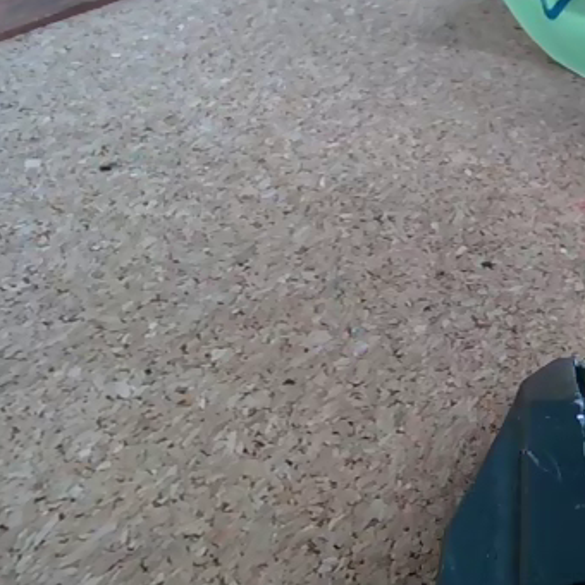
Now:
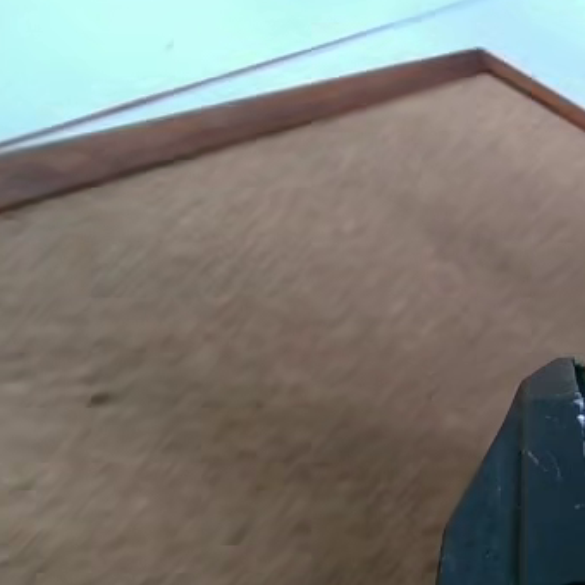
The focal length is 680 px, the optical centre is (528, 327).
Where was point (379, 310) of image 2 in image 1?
[382, 76]
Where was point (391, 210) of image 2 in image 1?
out of view
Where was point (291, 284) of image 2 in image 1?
[291, 64]
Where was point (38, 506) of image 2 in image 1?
[57, 248]
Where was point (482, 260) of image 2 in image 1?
[496, 25]
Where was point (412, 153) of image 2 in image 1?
out of view
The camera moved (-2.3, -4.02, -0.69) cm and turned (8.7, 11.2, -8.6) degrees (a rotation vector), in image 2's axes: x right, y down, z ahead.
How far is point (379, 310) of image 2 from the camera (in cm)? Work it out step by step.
In image 1: (382, 76)
Lens distortion: small
Corrected for the turn = (382, 76) rotated by (-8.7, -11.2, 8.6) degrees = (279, 148)
Parallax in y = 148 - 310 = -162 px
Pixels from centre = 148 - 327 = -179 px
Depth = (focal length · move down - pixels from centre · move ahead) / parallax = (680 · (-4.02) - (-179) · (-0.69)) / (-162) = (-2733.6 - 123.51) / (-162) = -2857.11 / (-162) = 17.6 cm
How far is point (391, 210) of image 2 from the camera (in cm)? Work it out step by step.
In image 1: out of view, so can't triangulate
Estimated depth ≈ 21.2 cm
